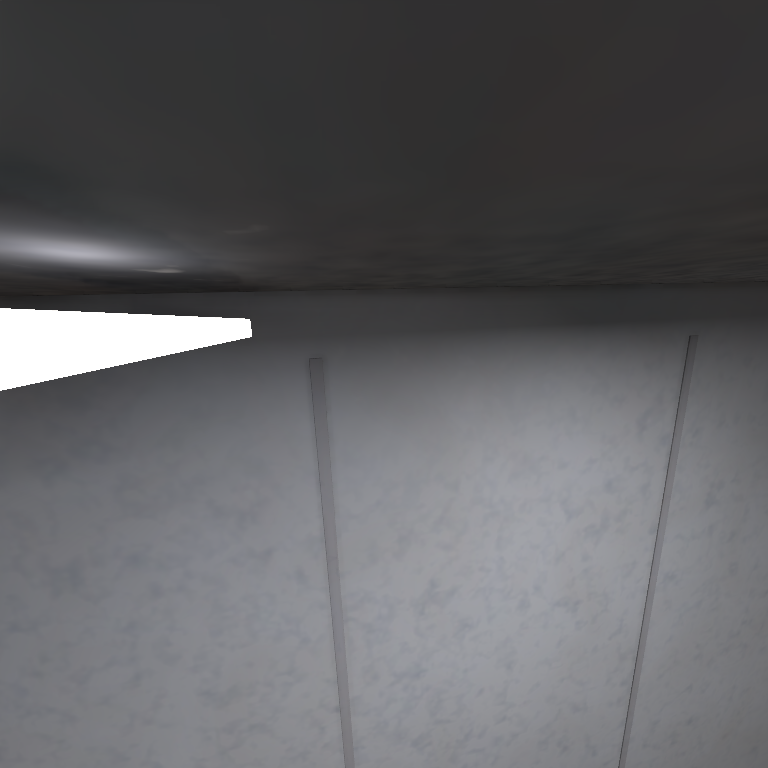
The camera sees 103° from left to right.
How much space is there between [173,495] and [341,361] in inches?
19.29

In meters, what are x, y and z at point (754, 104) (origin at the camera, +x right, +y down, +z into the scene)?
(0.131, -0.099, 0.109)

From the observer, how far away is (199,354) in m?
0.655

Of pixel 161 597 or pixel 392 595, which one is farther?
pixel 392 595

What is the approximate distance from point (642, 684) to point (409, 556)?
1210mm

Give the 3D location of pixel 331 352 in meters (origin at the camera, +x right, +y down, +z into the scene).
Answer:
(-0.121, -0.073, 0.709)

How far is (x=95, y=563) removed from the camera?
695 millimetres

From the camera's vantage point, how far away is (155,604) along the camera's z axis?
742 mm

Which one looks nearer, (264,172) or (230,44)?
(230,44)

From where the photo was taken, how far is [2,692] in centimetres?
70.9

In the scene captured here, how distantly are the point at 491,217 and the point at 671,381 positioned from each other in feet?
3.508

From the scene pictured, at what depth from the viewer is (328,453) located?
75.0cm

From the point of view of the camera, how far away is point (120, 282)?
1.515 ft

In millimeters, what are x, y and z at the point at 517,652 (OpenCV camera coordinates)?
(446, 896, 1024)

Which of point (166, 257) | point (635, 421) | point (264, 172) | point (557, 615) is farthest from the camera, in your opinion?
point (557, 615)

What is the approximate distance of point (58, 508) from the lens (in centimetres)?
65.8

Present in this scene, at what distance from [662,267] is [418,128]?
633 mm

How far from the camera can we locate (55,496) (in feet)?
2.139

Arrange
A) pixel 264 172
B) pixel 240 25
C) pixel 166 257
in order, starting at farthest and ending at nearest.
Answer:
1. pixel 166 257
2. pixel 264 172
3. pixel 240 25

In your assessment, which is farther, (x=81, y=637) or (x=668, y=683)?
(x=668, y=683)

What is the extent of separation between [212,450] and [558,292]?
3.064 ft

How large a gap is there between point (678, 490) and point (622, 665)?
0.715 metres

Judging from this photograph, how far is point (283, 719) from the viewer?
0.884 meters
